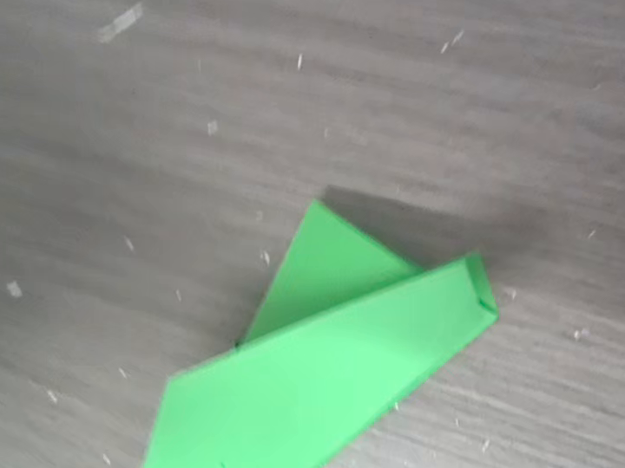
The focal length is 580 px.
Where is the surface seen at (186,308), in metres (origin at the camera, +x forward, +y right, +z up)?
(0.239, -0.048, -0.028)

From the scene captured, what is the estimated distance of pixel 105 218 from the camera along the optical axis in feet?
0.846

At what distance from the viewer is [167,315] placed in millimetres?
243

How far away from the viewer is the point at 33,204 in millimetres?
273

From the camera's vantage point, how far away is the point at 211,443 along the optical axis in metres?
0.194

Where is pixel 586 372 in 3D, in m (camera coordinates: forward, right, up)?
(0.178, 0.090, -0.043)

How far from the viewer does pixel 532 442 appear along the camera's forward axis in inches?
7.20

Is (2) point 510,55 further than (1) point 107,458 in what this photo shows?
No

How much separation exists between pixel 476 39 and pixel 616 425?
0.131 meters

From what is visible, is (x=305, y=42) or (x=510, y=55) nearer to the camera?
(x=510, y=55)

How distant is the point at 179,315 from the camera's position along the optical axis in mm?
240

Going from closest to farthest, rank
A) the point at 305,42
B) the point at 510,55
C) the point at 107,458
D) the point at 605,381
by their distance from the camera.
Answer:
1. the point at 605,381
2. the point at 510,55
3. the point at 305,42
4. the point at 107,458

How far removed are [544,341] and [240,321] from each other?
0.114m

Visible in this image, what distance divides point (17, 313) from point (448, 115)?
199mm

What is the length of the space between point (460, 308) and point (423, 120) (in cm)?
7.4

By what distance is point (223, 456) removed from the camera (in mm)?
194

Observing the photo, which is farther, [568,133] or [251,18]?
[251,18]

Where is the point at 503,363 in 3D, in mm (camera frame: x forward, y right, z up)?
(189, 65, -41)

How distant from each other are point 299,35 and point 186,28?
0.162 ft

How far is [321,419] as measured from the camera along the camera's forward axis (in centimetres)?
18.1

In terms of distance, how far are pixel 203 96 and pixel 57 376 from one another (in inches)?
4.94

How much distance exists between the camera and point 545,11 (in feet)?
0.630

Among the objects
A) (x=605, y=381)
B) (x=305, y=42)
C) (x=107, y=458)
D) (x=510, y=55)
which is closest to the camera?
(x=605, y=381)
